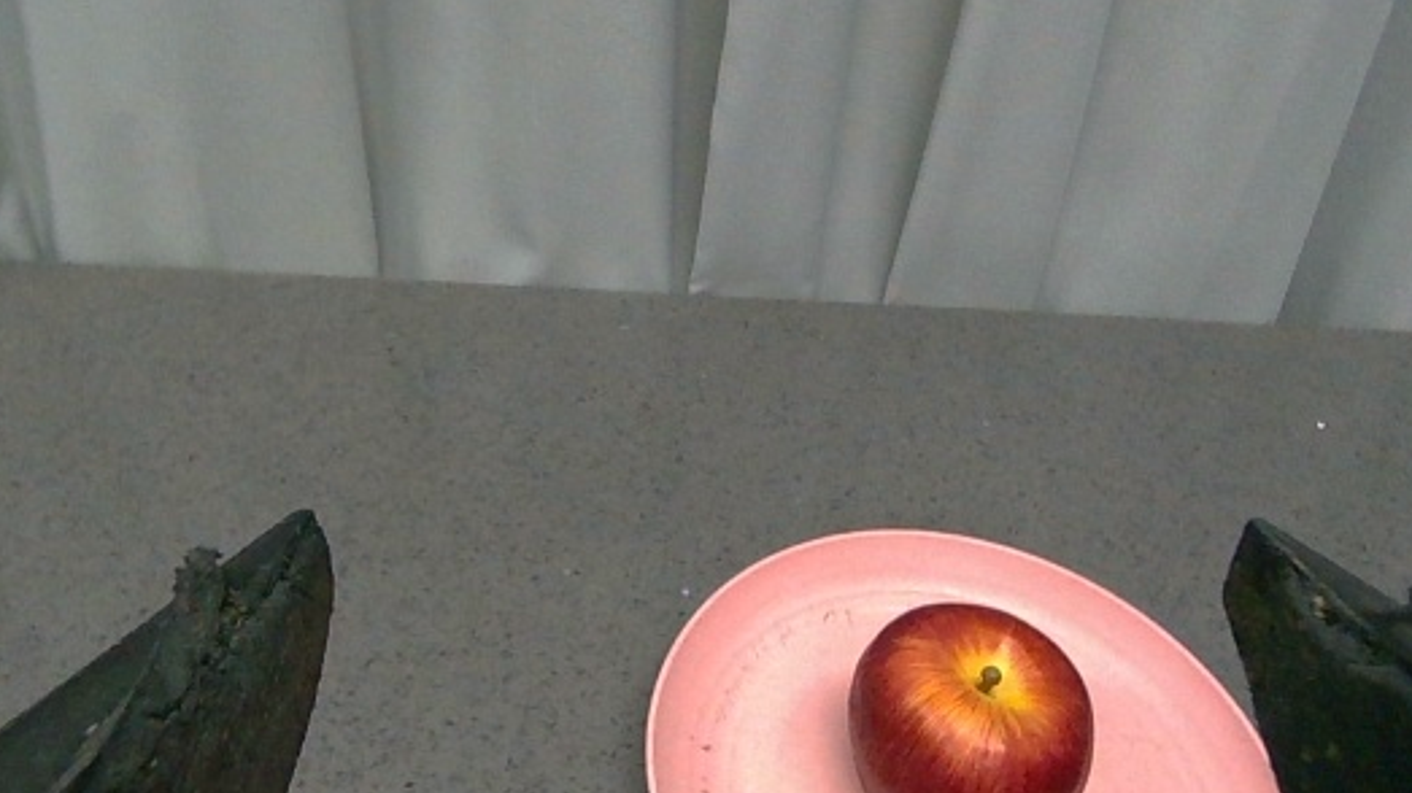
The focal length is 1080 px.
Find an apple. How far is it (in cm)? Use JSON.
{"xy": [970, 705], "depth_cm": 34.0}
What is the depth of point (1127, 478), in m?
0.567
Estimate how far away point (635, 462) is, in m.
0.549
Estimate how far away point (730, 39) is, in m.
0.591
